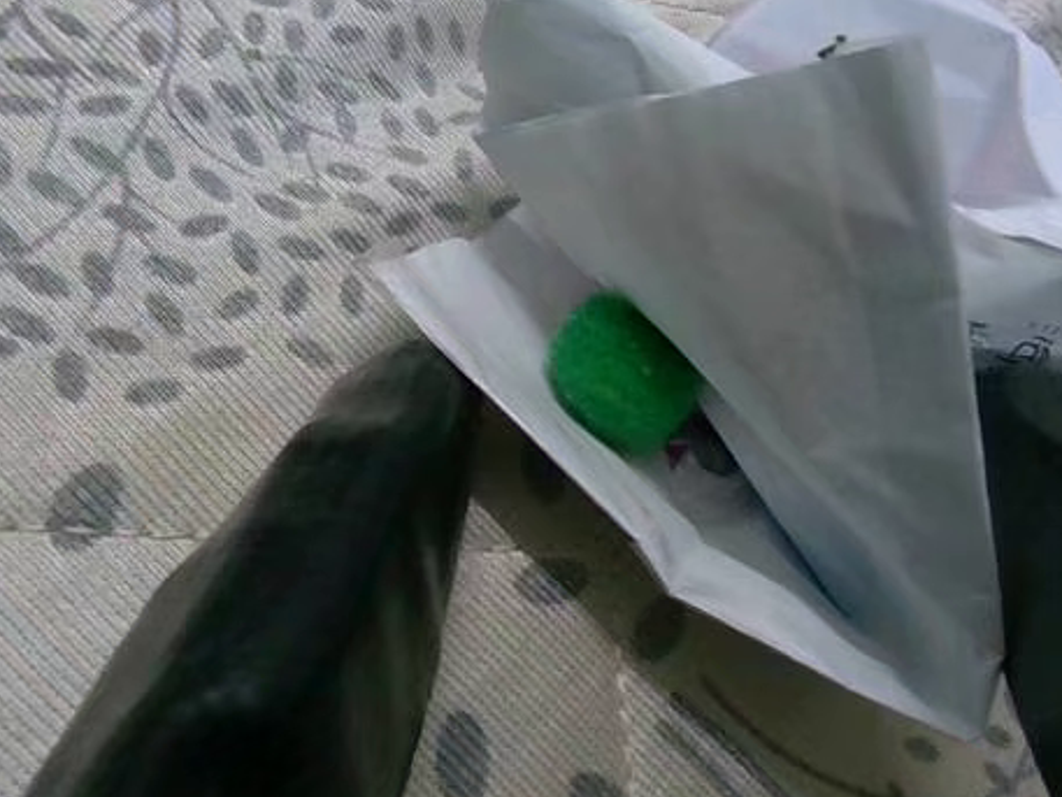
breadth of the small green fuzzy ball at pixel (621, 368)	17 millimeters
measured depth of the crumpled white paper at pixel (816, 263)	81 millimeters
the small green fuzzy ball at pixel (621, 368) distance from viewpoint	100 millimeters
